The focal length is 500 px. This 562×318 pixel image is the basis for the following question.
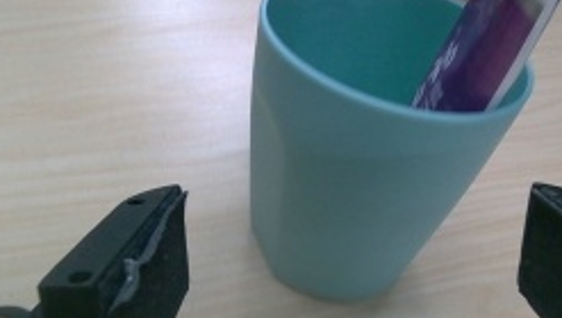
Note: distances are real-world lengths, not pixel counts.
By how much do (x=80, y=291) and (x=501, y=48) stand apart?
10.7cm

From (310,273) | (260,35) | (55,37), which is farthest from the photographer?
(55,37)

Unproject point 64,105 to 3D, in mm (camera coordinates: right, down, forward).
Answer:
(-109, -27, 257)

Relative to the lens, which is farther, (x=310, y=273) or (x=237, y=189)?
(x=237, y=189)

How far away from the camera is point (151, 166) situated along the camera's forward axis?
23.5 cm

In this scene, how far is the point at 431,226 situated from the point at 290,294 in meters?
0.063

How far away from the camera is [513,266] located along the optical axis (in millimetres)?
223

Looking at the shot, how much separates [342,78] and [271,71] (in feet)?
0.236

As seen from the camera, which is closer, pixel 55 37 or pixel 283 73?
pixel 283 73

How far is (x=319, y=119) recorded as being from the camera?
0.437 feet

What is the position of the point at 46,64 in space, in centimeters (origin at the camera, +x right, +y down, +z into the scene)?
(-12.8, -5.1, 28.0)

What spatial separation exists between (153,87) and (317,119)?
0.169 meters

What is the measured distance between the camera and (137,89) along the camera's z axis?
0.276 meters

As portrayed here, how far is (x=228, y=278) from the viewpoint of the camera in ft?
0.642

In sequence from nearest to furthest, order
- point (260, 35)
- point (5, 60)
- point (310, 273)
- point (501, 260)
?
point (260, 35) < point (310, 273) < point (501, 260) < point (5, 60)

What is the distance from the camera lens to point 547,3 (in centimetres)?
11.0

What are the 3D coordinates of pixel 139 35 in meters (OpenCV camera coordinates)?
(-0.087, -0.077, 0.317)

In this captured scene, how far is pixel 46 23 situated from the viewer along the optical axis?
30.9 centimetres

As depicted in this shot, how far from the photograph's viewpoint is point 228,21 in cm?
34.9

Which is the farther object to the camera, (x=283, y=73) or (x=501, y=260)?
(x=501, y=260)

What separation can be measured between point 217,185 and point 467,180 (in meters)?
0.120

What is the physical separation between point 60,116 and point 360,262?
16.7 cm

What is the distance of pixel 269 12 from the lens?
0.158 meters
